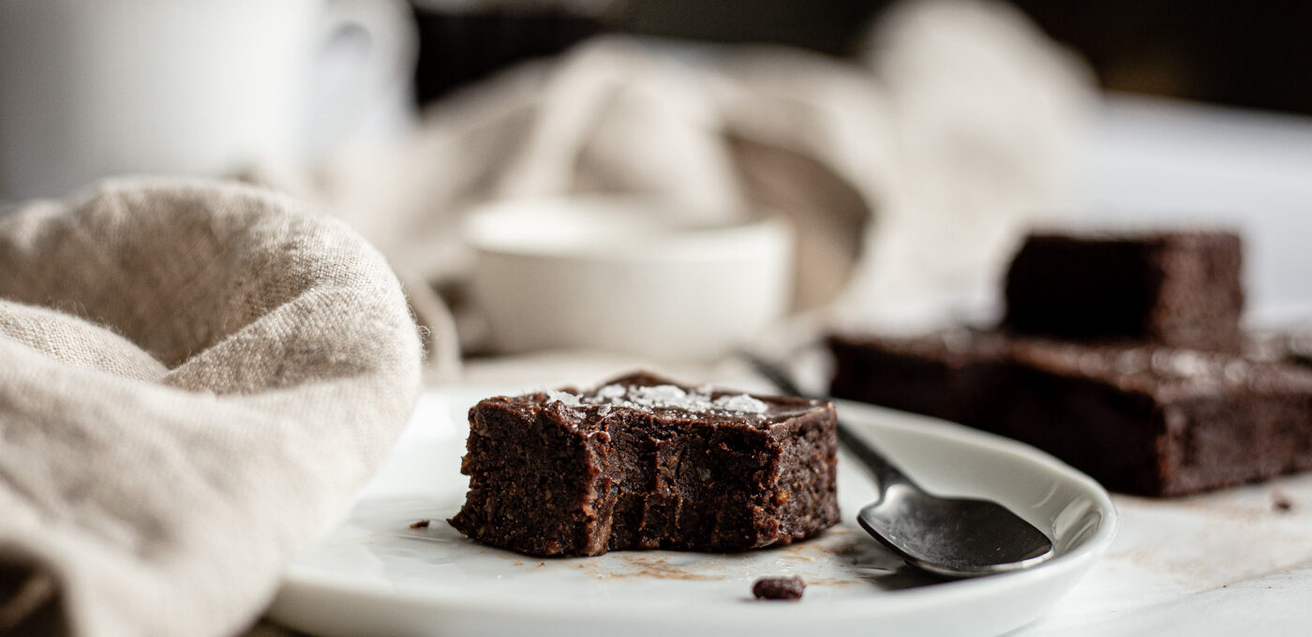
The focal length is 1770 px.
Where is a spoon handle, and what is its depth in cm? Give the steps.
Pixel: (843, 430)
Edges: (748, 351), (917, 488)
Apparent size = √((917 − 748)² + (488 − 351)²) = 218 px
Actual size ≈ 4.3 cm
Distance = focal length × actual size ÷ apparent size = 1770 × 4.3 ÷ 218 = 34.9 cm
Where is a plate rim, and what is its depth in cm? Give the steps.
Pixel: (748, 614)
Edges: (269, 614), (1115, 509)
Apparent size = √((1115 − 269)² + (614 − 509)²) = 852 px
Actual size ≈ 12.5 cm
Distance = focal length × actual size ÷ apparent size = 1770 × 12.5 ÷ 852 = 26.0 cm
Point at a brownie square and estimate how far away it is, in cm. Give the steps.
Pixel: (648, 471)
Edges: (462, 471), (835, 466)
Apparent size = √((835 − 462)² + (471 − 466)²) = 373 px
Actual size ≈ 6.5 cm
Distance = focal length × actual size ÷ apparent size = 1770 × 6.5 ÷ 373 = 30.8 cm
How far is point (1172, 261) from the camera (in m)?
0.443
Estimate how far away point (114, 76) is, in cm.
43.3
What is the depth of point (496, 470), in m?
0.309
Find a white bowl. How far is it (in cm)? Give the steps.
Pixel: (625, 278)
Edges: (475, 268), (790, 286)
Apparent size = √((790 − 475)² + (286 − 268)²) = 316 px
Actual size ≈ 8.4 cm
Distance = focal length × actual size ÷ apparent size = 1770 × 8.4 ÷ 316 = 47.1 cm
